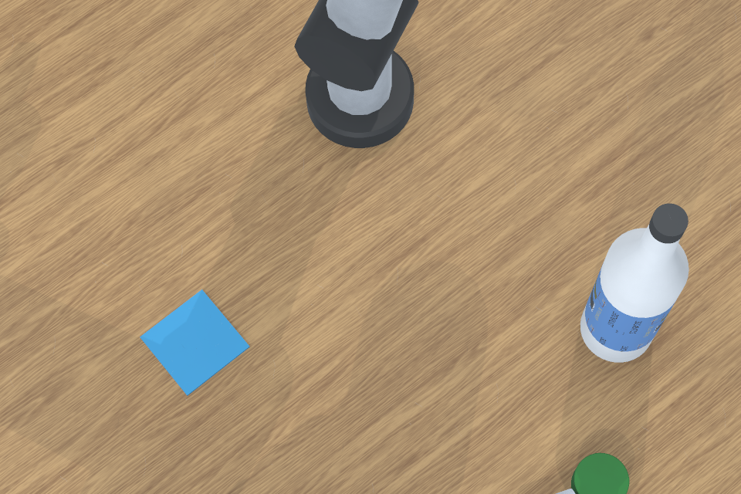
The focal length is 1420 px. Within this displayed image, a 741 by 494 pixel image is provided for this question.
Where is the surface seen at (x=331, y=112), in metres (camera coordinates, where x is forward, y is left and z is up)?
(1.526, 0.042, 0.145)

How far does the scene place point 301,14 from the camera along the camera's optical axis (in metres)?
1.609

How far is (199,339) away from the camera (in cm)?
147.1

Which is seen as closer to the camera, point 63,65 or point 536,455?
point 536,455

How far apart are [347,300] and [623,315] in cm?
30.7

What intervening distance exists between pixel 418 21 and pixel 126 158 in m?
0.362

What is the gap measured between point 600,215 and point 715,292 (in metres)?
0.145

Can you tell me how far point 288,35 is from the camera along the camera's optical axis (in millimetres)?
1599

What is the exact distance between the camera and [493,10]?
1.608 meters

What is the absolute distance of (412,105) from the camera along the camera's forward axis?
5.083 feet

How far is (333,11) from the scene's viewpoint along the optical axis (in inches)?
53.00

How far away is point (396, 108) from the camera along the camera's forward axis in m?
1.527

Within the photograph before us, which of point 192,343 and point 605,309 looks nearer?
point 605,309

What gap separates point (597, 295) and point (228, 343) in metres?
0.385

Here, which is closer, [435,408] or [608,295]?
[608,295]

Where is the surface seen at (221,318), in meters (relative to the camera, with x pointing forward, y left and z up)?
(1.479, 0.156, -0.075)

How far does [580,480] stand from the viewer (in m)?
1.389
